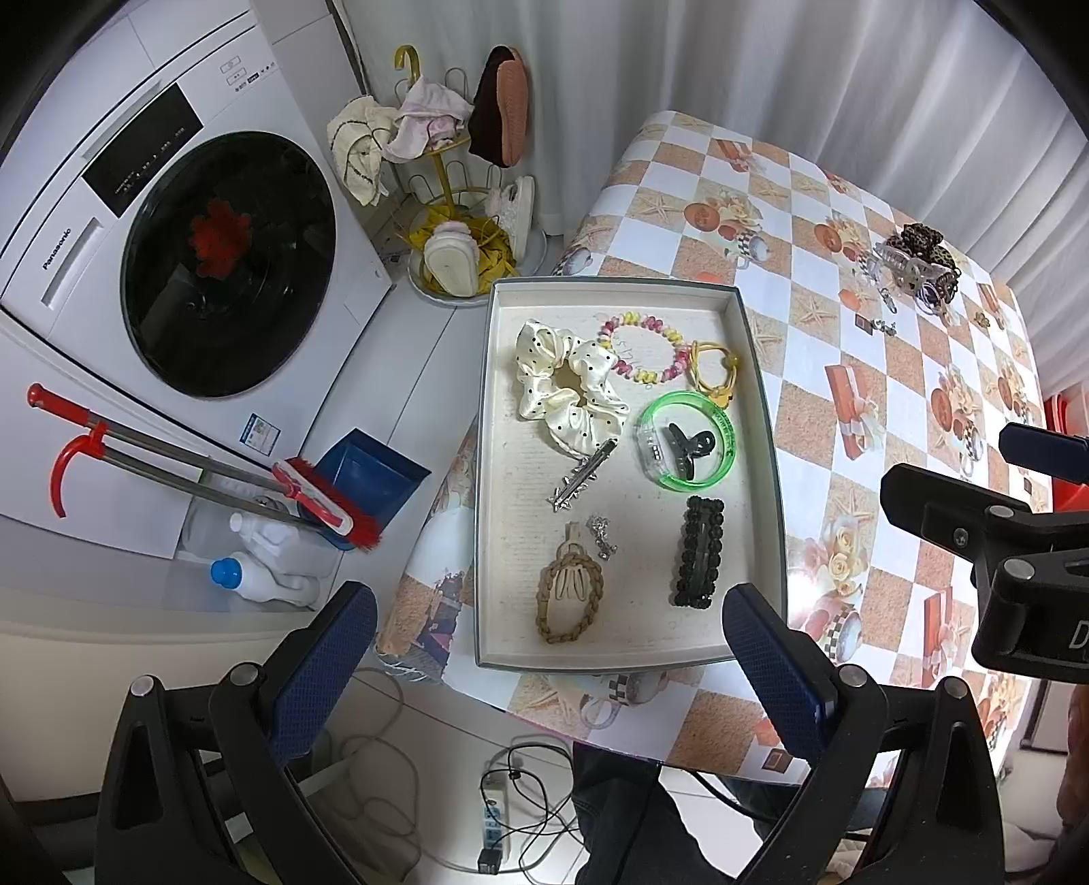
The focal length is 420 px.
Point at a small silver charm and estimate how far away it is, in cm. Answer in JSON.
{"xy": [599, 527], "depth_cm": 29.5}
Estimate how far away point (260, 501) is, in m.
0.63
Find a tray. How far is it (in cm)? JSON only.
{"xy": [637, 631], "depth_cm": 27.7}
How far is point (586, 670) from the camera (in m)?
0.24
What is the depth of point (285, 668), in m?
0.07
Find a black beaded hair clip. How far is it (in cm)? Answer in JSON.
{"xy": [701, 557], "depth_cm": 28.0}
